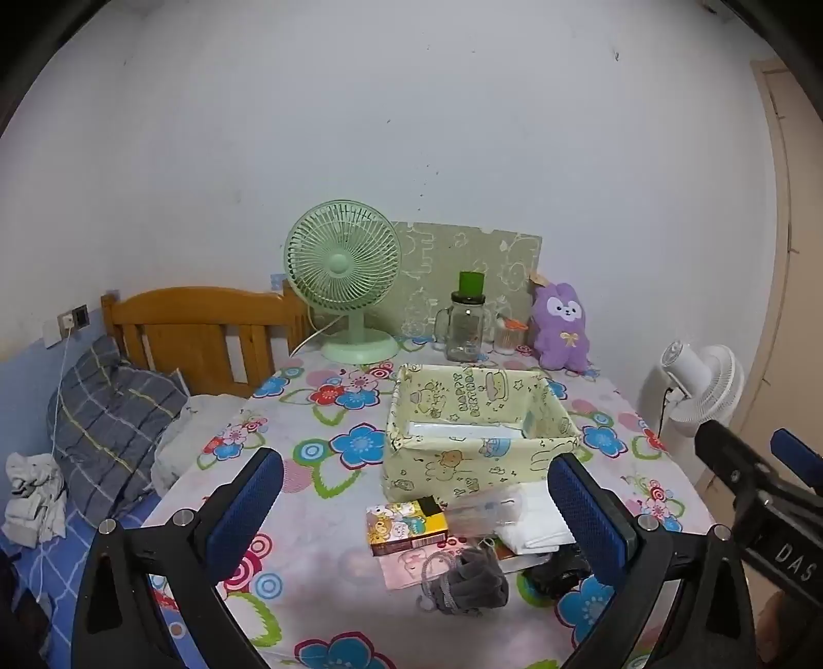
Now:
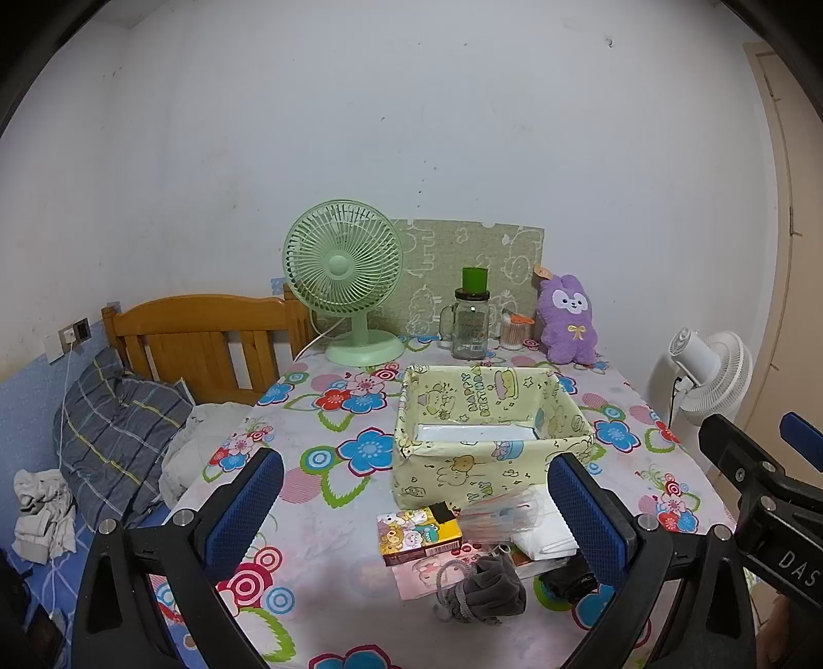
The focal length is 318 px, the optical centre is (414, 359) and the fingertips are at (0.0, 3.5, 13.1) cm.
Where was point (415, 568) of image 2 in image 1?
[401, 559]
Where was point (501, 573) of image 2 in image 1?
[484, 564]
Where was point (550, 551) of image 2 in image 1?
[533, 546]
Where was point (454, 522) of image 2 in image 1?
[441, 515]
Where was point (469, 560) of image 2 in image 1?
[454, 553]
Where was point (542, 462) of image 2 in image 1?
[528, 461]
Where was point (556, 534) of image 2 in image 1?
[540, 530]
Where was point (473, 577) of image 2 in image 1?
[458, 568]
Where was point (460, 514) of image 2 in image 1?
[447, 509]
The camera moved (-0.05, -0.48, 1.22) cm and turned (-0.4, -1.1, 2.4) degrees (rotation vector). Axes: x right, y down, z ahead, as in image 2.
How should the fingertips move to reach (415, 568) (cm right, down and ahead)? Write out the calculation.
Match in image 1: (401, 559)
Lens distortion: too large to triangulate
Depth ~ 23.7 cm
Right of the camera ~ 0.1 cm
Down from the camera ~ 18.5 cm
From the fingertips = (right, down, depth) - fingertips = (0.1, 18.5, 23.7) - (0.0, 3.5, 13.1) = (0.1, 15.0, 10.6) cm
Between the fingers? no
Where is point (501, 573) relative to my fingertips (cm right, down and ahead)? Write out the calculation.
Match in image 1: (484, 564)
Lens distortion: too large to triangulate
Depth ~ 19.0 cm
Right of the camera ~ 6.4 cm
Down from the camera ~ 15.8 cm
From the fingertips = (right, down, depth) - fingertips = (6.4, 15.8, 19.0) - (0.0, 3.5, 13.1) = (6.4, 12.3, 5.9) cm
Between the fingers? no
